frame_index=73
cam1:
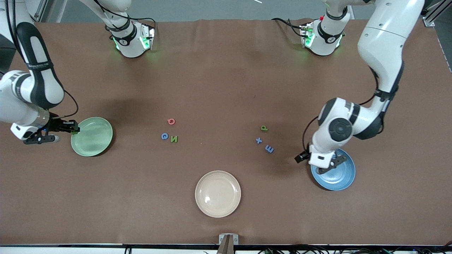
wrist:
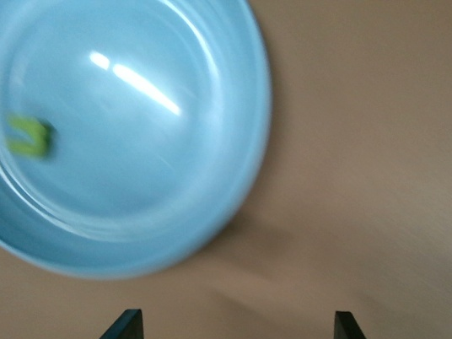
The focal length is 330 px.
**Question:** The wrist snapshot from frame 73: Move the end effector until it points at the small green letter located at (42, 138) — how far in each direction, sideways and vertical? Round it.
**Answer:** The offset is 5 inches left and 4 inches up.

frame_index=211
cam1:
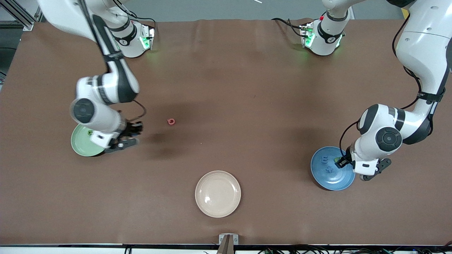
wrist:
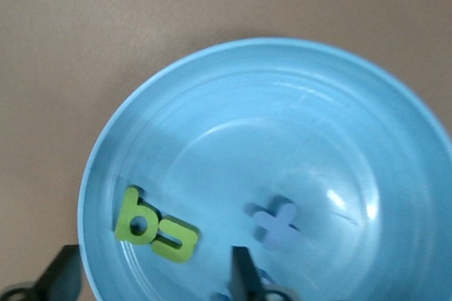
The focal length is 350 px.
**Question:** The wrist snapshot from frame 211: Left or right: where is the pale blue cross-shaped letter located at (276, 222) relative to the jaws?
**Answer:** For the pale blue cross-shaped letter located at (276, 222), it's right.

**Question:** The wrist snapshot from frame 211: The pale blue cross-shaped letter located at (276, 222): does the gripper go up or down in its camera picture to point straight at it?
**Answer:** Up, in its own frame.

